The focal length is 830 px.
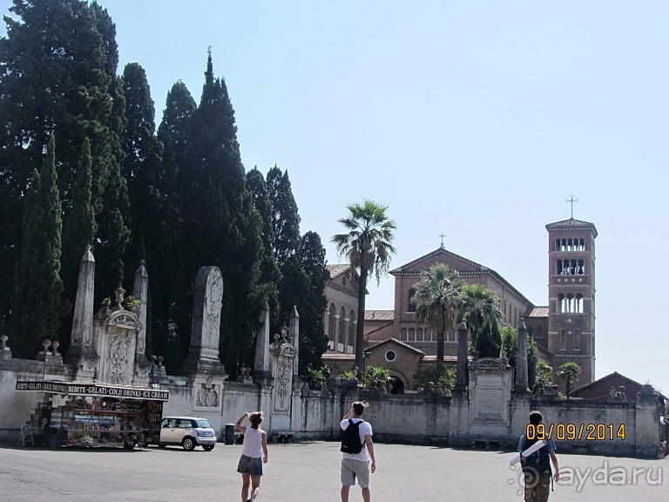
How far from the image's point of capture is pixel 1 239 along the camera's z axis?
98.9ft

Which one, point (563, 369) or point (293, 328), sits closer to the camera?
point (293, 328)

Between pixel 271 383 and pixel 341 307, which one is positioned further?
pixel 341 307

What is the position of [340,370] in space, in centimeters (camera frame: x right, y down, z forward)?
(43, 920, 6406)

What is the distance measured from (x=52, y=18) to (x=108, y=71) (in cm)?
323

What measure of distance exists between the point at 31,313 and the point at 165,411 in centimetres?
587

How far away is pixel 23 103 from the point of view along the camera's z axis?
31.0 metres

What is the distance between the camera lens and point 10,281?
2894 centimetres

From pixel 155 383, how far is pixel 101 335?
117 inches

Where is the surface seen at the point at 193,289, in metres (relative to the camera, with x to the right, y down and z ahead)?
(-6.13, 1.69, 36.31)

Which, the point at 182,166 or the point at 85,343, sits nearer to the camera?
the point at 85,343

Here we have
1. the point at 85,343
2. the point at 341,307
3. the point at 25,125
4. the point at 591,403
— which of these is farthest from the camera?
the point at 341,307

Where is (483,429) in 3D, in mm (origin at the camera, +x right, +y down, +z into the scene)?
(7020, 8371, 39188)

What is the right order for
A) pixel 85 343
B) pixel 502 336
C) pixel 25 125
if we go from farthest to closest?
pixel 502 336 → pixel 25 125 → pixel 85 343

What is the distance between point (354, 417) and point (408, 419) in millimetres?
31164

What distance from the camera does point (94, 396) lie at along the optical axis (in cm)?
2327

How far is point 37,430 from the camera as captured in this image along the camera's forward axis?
22797mm

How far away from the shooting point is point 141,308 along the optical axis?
30.6 meters

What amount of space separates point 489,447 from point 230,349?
42.1ft

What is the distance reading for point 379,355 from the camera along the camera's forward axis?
65.2 meters

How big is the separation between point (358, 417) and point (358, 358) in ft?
120

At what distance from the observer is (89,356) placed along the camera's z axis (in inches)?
1028

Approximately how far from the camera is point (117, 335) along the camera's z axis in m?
27.4
